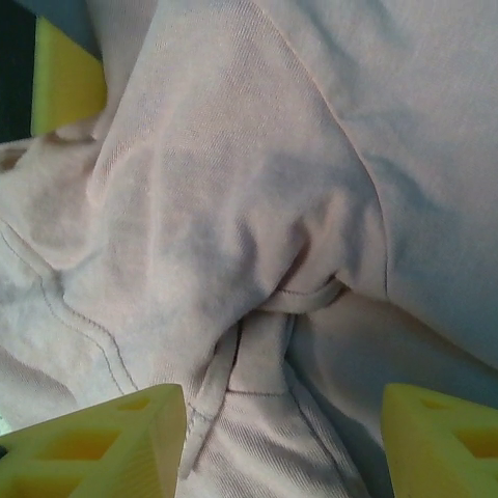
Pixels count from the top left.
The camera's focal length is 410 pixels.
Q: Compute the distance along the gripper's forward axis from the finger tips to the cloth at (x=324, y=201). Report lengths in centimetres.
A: approximately 4 centimetres
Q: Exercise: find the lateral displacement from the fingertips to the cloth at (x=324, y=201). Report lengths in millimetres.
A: right by 12 millimetres
